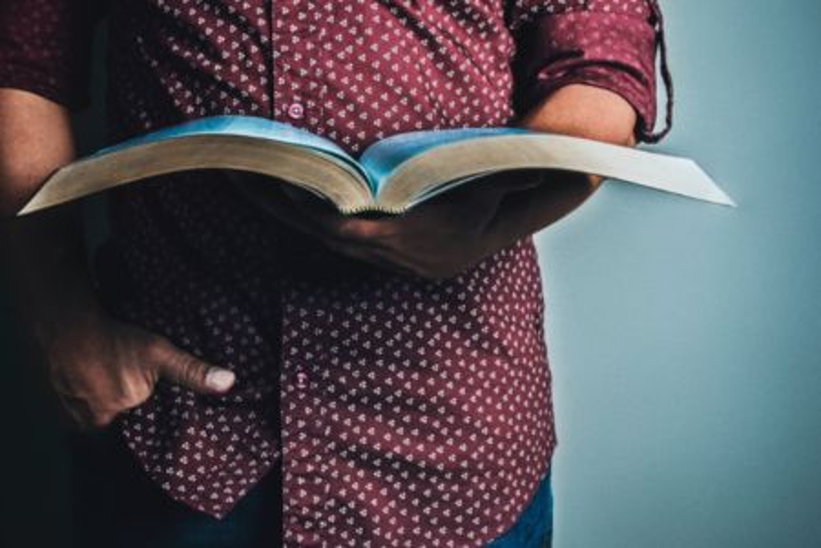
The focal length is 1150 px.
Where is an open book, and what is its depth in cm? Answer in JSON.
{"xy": [374, 167], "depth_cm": 65.7}
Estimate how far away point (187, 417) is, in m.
0.817
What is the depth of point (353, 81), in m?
0.772
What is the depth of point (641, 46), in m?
0.813
